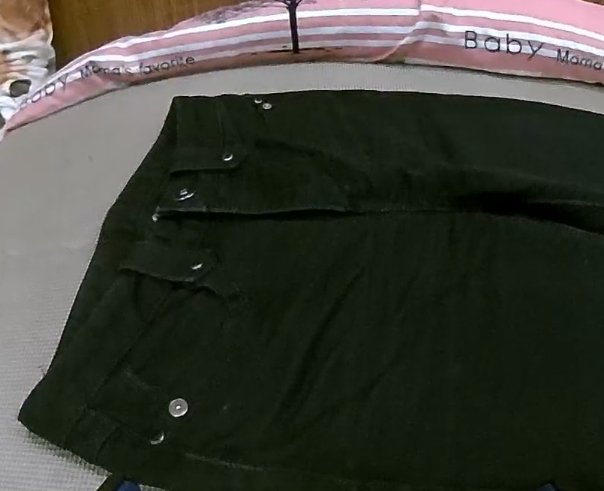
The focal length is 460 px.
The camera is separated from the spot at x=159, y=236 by 30.8 centimeters.
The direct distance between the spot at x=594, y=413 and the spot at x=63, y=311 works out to 33.4 centimeters.
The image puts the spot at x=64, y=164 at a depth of 44.1 centimeters.
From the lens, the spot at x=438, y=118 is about 41.0 centimeters away.
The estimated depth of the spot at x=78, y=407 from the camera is 21.5 centimeters.
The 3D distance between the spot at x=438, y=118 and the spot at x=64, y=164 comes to 37.5 centimeters.
